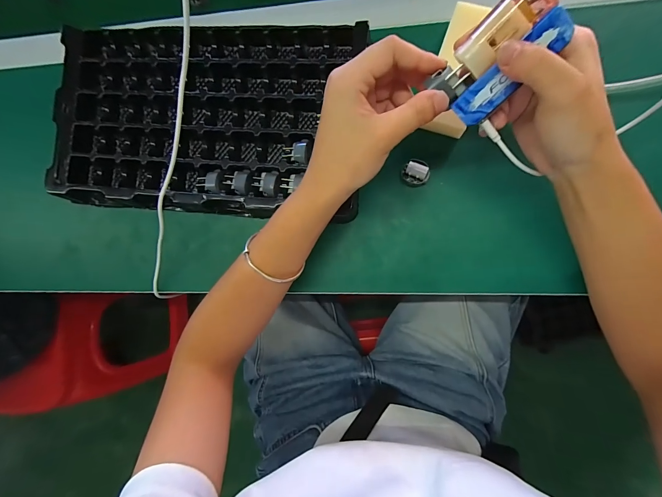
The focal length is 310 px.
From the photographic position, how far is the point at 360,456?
0.907ft

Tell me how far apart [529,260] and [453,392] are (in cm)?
22.5

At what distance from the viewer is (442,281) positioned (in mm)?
337

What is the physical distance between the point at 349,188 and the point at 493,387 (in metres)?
0.398

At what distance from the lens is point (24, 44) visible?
0.903m

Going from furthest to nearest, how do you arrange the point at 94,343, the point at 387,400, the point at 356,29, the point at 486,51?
the point at 94,343, the point at 387,400, the point at 356,29, the point at 486,51

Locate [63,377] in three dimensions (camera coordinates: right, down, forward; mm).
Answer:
(-589, 284, 677)

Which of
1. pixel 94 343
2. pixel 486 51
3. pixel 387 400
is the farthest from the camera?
pixel 94 343

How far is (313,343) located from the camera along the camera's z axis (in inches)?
19.57

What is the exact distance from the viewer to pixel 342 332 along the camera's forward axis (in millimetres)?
546

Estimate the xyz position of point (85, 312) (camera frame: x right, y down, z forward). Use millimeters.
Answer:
(-556, 144, 696)

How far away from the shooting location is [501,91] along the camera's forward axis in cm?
21.6

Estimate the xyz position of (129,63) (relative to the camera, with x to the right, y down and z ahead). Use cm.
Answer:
(-23.1, -21.2, 35.2)

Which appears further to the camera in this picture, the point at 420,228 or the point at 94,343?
the point at 94,343

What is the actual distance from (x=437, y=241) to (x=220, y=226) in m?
0.247

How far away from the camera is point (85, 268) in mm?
383

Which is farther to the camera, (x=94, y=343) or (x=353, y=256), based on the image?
(x=94, y=343)

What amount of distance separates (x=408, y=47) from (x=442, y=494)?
332 millimetres

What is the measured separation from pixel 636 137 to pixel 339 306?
1.592 feet

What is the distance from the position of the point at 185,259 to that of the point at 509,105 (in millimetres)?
368

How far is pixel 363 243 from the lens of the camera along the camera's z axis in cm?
34.5

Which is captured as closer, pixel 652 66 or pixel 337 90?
pixel 337 90

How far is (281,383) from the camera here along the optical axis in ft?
1.546
